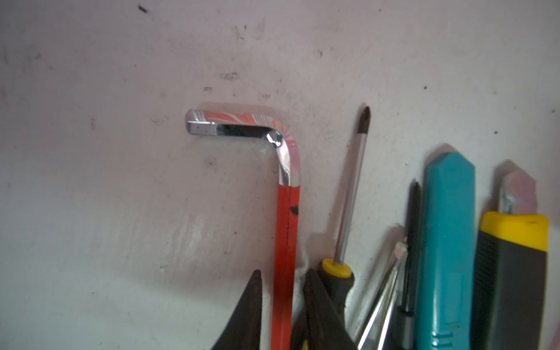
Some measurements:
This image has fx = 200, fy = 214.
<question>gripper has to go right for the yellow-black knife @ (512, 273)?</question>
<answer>yep</answer>
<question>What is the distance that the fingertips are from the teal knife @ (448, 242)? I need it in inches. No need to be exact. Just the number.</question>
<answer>3</answer>
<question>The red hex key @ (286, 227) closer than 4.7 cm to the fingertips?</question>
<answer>yep</answer>
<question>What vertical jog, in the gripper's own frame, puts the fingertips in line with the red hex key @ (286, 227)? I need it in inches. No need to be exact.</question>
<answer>up 1</answer>
